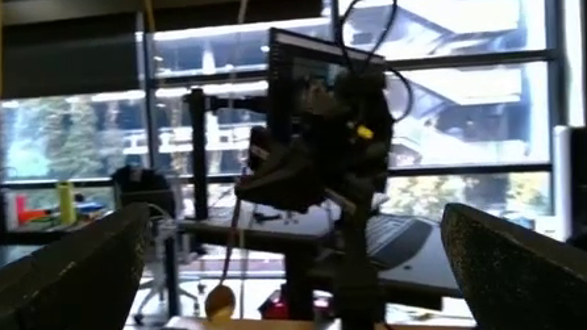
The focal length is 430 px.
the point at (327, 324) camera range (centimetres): 84.8
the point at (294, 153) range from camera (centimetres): 47.2
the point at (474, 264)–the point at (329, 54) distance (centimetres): 113.0
